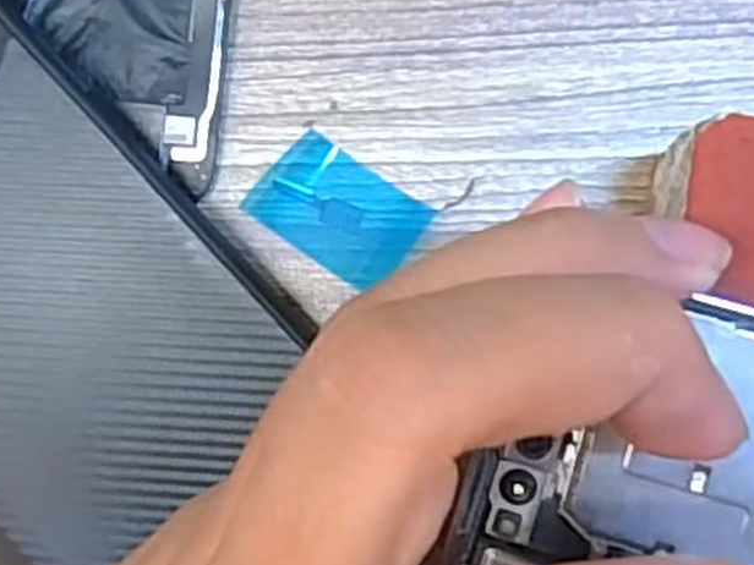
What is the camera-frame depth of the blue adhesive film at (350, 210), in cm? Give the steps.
Edges: (270, 165), (408, 260)
Actual size across the view ≈ 3.5 cm
Apparent size = √((408 - 270)² + (260 - 165)²) = 168 px
Focal length ≈ 960 px
Depth = focal length × actual size / apparent size = 960 × 3.5 / 168 = 20.0 cm
